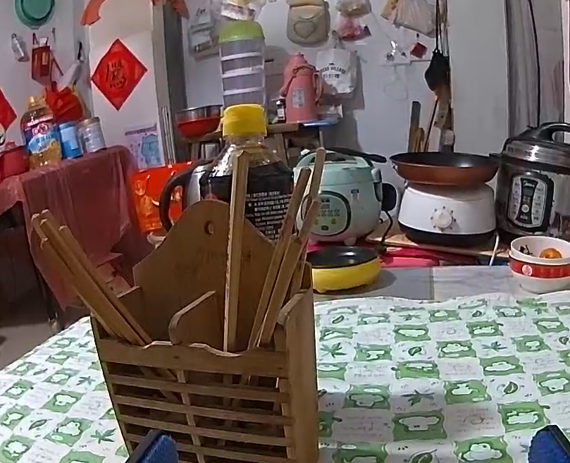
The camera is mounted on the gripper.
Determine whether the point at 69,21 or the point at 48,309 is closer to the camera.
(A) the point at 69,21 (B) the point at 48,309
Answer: (B)
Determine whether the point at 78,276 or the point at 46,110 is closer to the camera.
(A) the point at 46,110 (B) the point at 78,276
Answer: (B)
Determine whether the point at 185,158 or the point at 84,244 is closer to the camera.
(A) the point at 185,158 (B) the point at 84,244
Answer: (B)
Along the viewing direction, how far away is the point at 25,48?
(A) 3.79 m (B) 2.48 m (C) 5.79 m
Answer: (B)
